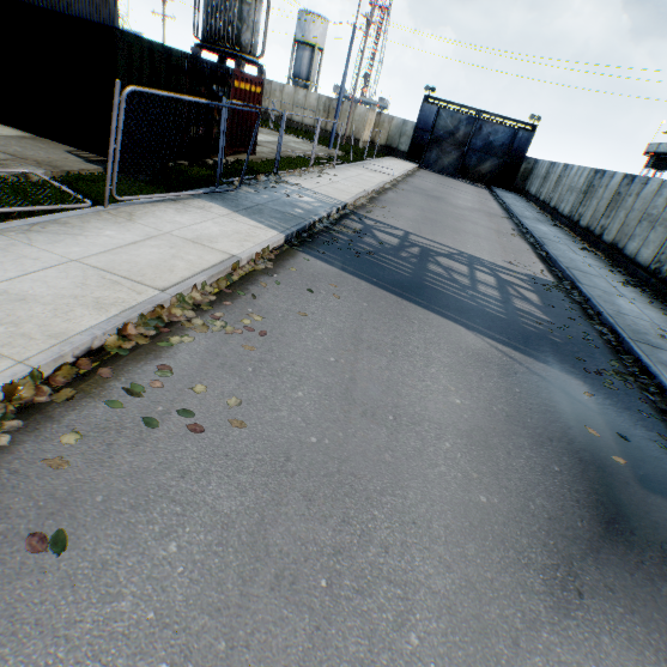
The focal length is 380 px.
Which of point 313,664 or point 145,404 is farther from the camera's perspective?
point 145,404

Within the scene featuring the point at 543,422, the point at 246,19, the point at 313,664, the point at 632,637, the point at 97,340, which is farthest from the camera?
the point at 246,19

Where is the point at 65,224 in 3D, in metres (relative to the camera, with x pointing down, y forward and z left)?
(-1.75, 6.27, 4.26)

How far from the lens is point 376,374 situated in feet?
16.4

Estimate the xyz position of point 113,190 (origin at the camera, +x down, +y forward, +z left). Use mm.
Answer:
(-2645, 7181, 4042)

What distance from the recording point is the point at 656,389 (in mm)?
6395

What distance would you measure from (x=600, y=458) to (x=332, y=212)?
30.8 ft

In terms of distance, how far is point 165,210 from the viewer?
26.2 feet

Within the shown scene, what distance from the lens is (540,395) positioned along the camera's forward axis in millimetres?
5451

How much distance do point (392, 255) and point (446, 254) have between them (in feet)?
7.48

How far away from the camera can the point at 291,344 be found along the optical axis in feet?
16.9

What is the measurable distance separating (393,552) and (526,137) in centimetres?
4181

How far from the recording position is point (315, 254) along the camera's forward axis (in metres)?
8.39

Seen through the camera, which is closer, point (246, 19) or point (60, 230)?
point (60, 230)

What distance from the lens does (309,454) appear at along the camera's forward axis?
365 cm

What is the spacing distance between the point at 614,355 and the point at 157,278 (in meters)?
8.40

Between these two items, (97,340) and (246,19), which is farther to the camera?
(246,19)

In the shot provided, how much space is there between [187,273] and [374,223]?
7792 millimetres

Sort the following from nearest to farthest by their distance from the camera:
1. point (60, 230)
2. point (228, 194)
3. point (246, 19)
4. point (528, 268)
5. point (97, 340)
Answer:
point (97, 340), point (60, 230), point (228, 194), point (528, 268), point (246, 19)

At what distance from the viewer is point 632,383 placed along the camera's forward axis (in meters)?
6.47

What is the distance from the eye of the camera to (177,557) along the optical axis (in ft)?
8.79

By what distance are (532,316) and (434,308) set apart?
256cm

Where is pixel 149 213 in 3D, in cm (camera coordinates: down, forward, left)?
(-235, 758, 357)
